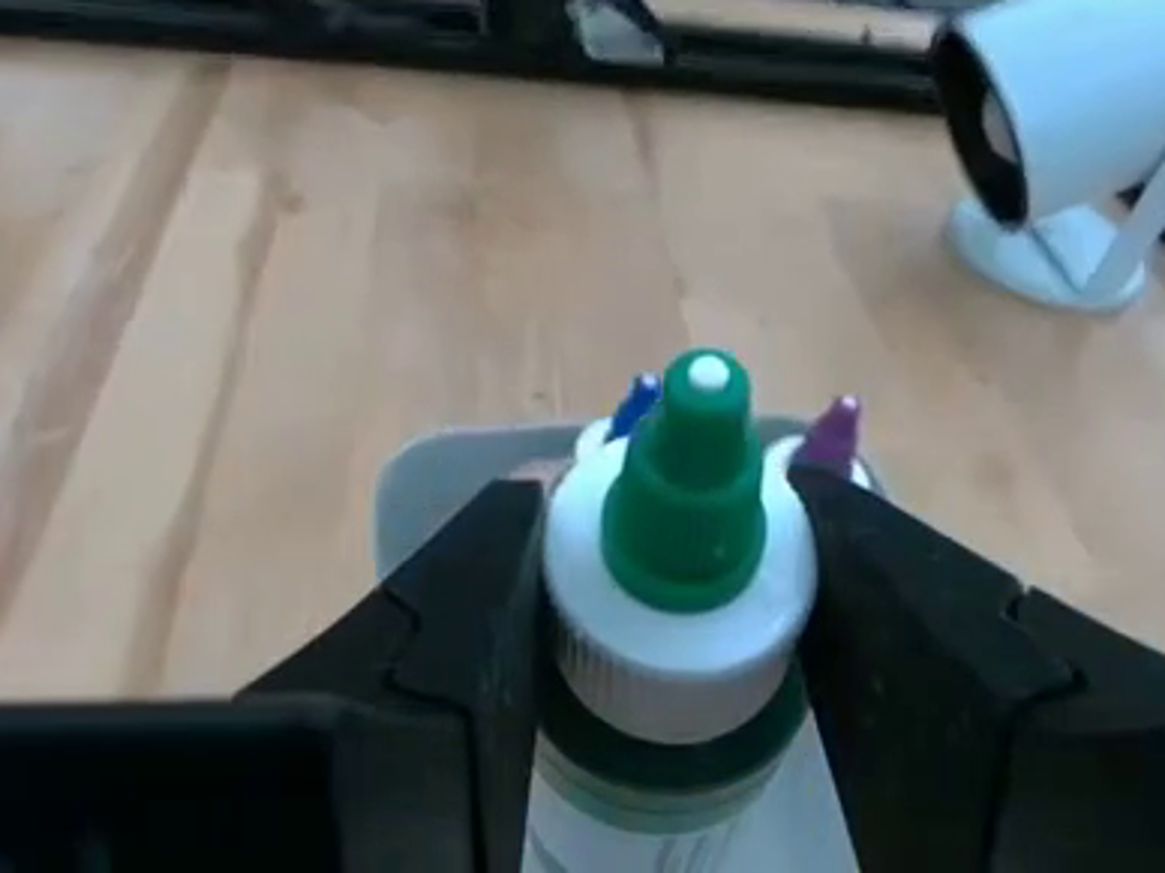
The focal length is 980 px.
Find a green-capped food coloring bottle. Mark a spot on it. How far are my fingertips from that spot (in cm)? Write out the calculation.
Where the fingertips would meet: at (667, 505), depth ≈ 10.9 cm
Green-capped food coloring bottle: at (680, 580), depth ≈ 8.6 cm
Ahead = object depth − fingertip depth = 8.6 − 10.9 = -2.3 cm
Right of the fingertips ≈ -0.1 cm
Down from the fingertips ≈ 0.3 cm
Distance = √(ahead² + right² + down²) = √((-2.3)² + (-0.1)² + 0.3²) = 2.3 cm
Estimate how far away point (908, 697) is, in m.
0.076
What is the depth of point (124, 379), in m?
0.370
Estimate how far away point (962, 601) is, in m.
0.074
